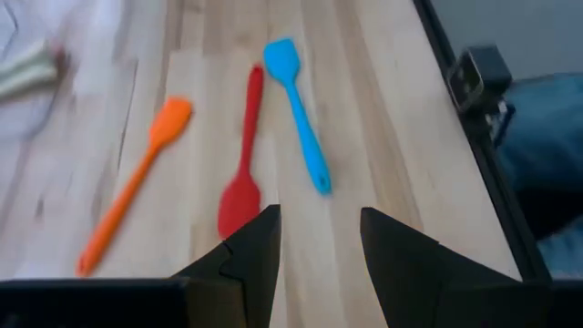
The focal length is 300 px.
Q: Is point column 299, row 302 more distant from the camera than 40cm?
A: No.
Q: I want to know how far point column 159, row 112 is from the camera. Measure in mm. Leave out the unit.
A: 343
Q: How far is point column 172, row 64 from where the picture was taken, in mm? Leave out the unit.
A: 375
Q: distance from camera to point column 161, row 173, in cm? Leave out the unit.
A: 31.1
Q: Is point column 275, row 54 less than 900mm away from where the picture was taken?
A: Yes.
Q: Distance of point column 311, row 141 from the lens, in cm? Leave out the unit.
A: 29.9
